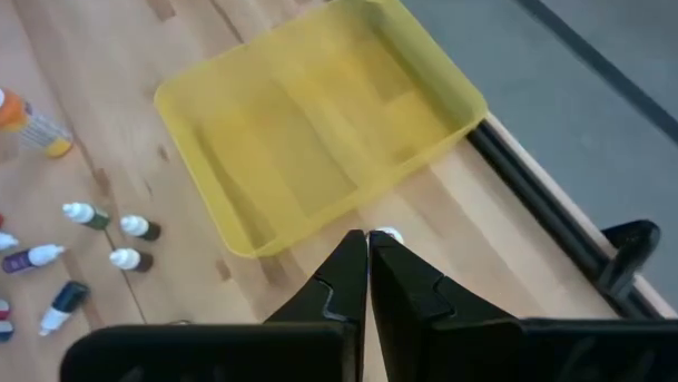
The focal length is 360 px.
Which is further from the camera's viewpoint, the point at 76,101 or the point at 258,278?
the point at 76,101

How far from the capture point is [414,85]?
40.2cm

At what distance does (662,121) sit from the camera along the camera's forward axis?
1.34 meters

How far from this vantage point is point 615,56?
1447 mm

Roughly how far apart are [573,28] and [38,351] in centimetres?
190.0

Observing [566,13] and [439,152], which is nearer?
[439,152]

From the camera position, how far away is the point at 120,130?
0.39 meters

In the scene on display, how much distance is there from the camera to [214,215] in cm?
29.5

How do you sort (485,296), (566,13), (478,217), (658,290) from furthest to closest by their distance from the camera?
(566,13), (658,290), (478,217), (485,296)

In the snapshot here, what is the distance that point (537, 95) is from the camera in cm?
138.2

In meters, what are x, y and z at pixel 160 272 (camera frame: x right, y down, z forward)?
(-0.168, 0.077, 0.341)

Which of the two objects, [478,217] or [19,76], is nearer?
[478,217]

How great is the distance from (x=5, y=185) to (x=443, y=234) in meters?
0.45

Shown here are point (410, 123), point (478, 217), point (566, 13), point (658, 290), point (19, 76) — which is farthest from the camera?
point (566, 13)

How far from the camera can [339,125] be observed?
15.30 inches

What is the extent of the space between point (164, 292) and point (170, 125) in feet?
0.51

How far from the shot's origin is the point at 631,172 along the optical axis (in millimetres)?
1274

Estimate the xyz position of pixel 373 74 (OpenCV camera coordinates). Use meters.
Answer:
(0.039, -0.132, 0.409)

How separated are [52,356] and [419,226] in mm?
352

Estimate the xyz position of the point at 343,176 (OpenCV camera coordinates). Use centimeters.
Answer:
(0.4, -1.5, 37.0)

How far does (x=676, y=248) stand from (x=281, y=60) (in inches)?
57.18

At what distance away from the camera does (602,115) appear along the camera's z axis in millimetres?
1354

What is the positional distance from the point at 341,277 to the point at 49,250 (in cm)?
37.9
